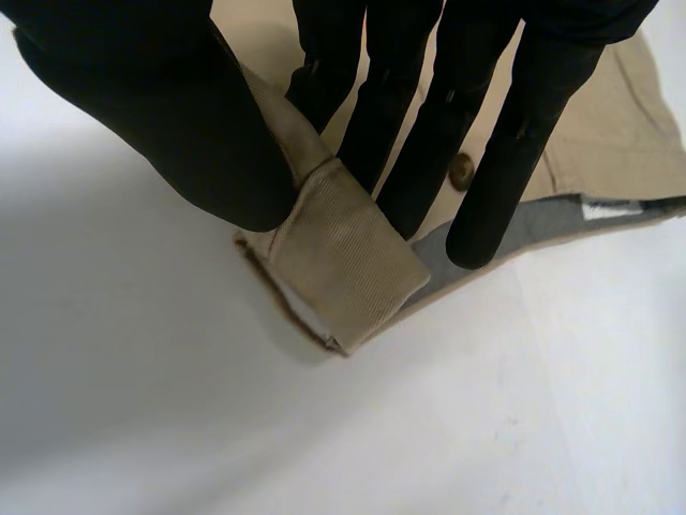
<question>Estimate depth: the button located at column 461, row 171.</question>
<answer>It's 221mm away.</answer>
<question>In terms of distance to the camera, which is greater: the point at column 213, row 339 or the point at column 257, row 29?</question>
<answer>The point at column 257, row 29 is more distant.</answer>
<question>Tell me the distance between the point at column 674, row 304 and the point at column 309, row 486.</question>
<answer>Looks like 297mm.</answer>
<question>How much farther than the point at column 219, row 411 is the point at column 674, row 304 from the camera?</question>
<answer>Around 157mm, I think.</answer>
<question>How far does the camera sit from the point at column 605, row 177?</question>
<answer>Around 281mm.</answer>
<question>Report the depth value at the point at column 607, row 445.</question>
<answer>It's roughly 233mm from the lens.</answer>
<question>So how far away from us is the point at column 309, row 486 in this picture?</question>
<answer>Its depth is about 152mm.</answer>
